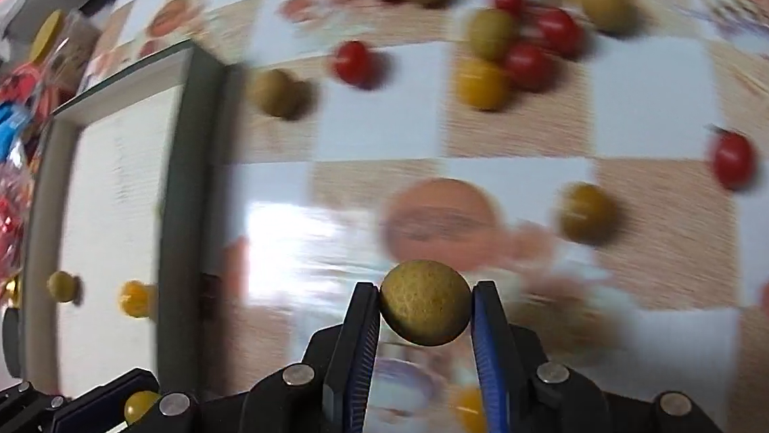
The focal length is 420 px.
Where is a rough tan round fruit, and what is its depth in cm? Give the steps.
Pixel: (427, 303)
Endpoints: (425, 260), (425, 346)
Apparent span = 346 - 260 = 86 px
Physical span ≈ 2.5 cm
Distance = focal length * physical span / apparent span = 420 * 2.5 / 86 = 12.2 cm
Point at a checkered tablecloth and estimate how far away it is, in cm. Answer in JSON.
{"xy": [670, 109], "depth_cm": 16.0}
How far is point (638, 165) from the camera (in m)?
0.159
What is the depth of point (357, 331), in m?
0.095
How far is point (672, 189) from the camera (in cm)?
15.2
